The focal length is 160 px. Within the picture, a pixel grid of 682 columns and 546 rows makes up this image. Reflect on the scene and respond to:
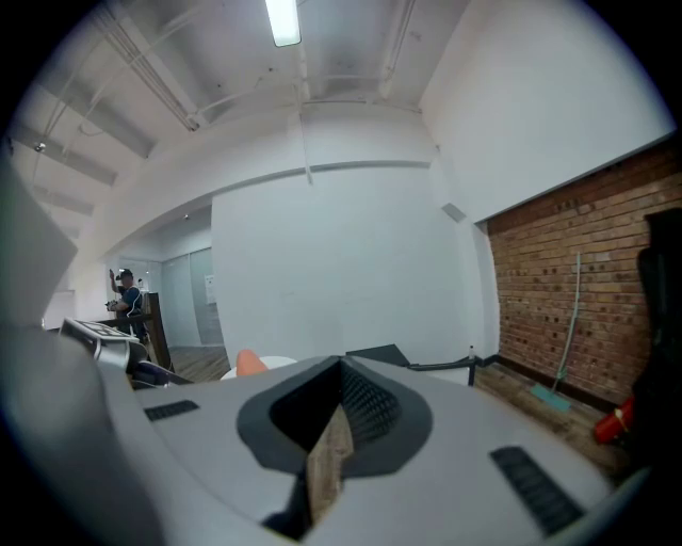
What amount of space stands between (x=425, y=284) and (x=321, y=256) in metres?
0.93

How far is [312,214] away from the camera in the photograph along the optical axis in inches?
51.57

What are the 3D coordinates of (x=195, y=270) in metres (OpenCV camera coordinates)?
(-2.634, -0.095, 2.318)

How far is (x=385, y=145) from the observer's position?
130.8 cm

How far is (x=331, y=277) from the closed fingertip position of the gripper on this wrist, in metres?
1.19

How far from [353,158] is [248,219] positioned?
1105 mm

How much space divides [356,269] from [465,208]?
1.16 meters

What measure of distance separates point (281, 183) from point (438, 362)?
2.22m

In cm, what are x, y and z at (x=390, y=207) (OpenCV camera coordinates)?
(43.3, -60.4, 133.2)

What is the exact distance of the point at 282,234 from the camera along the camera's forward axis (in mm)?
1297

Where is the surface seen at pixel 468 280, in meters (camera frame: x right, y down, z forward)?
(1.204, 0.052, 1.301)

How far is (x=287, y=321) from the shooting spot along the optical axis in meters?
1.27

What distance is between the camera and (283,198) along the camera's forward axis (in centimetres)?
131.0

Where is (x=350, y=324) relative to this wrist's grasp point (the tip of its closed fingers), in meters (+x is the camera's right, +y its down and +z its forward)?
(0.075, 0.348, 1.172)

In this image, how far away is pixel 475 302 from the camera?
1.23 meters

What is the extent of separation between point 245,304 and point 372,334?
3.647 ft

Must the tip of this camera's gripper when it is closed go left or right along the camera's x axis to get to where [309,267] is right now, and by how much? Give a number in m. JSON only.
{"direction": "left", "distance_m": 0.254}

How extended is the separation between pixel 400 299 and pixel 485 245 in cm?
97.4

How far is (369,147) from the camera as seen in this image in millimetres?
1303

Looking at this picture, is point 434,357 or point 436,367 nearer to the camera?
point 436,367

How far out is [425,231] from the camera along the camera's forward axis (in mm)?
1332

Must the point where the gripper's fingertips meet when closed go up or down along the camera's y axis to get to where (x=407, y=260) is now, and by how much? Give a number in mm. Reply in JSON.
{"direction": "up", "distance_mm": 180}

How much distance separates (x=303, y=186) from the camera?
1320 mm

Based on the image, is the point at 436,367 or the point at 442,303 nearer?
the point at 436,367
